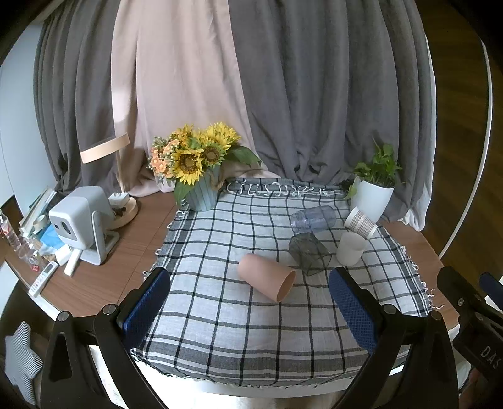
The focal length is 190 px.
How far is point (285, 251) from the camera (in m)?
0.479
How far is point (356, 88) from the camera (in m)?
0.483
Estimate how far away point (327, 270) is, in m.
0.423
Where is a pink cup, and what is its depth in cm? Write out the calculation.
Pixel: (266, 280)
Edges: (257, 290), (273, 259)
Size in the image = √((273 - 257)² + (290 - 259)²) = 35 px
Actual size ≈ 6.8 cm
Depth = focal length · actual size / size in the image = 190 · 6.8 / 35 = 36.9 cm
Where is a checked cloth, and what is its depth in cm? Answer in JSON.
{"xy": [219, 330], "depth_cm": 30.8}
